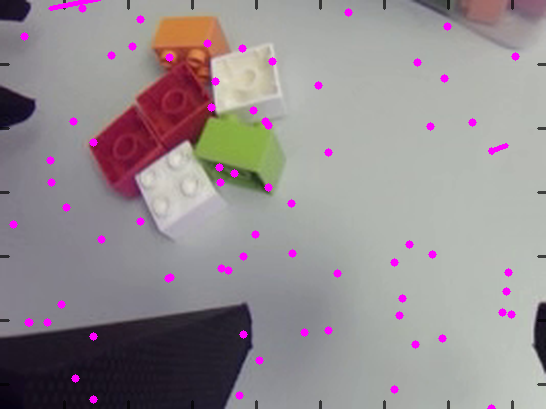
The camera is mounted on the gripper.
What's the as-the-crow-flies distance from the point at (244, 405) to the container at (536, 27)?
0.227 m
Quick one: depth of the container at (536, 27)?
0.189 m
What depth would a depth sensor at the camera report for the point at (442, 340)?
0.185 m
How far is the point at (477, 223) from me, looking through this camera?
0.195 m
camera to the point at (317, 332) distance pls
0.197 m
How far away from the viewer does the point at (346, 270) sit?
0.202 m
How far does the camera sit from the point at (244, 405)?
0.194 m
